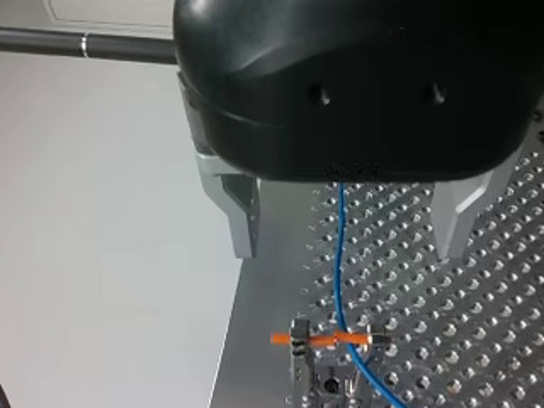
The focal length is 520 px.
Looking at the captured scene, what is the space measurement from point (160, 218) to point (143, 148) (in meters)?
0.25

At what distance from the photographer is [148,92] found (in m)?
1.53

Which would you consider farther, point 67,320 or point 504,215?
point 67,320

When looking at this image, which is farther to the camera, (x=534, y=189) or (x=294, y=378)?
(x=534, y=189)

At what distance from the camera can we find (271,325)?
357 mm

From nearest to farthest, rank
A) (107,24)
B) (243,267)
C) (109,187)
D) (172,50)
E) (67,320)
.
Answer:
1. (243,267)
2. (172,50)
3. (67,320)
4. (109,187)
5. (107,24)

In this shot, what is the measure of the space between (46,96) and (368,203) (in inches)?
54.71

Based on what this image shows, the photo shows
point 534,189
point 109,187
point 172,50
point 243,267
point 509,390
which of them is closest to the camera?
point 509,390

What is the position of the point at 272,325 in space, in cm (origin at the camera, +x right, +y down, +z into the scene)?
(0.1, 8.4, 35.7)

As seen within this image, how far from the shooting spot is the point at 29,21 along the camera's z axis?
187.7cm

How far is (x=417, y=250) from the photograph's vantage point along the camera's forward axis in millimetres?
393

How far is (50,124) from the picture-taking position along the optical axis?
148.3cm

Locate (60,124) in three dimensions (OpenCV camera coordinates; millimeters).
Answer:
(-579, -216, 1480)

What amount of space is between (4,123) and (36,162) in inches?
8.74

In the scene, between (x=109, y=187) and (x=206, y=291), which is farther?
(x=109, y=187)

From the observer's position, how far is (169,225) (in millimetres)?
1185

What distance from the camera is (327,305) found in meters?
0.36

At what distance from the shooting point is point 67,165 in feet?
4.45

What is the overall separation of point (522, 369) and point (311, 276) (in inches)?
6.12

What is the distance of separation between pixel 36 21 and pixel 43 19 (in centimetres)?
2.3

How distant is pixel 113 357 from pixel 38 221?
1.406 feet

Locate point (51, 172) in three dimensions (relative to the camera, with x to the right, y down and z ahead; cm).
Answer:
(-54.8, -7.8, 134.4)

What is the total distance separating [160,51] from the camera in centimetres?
64.7
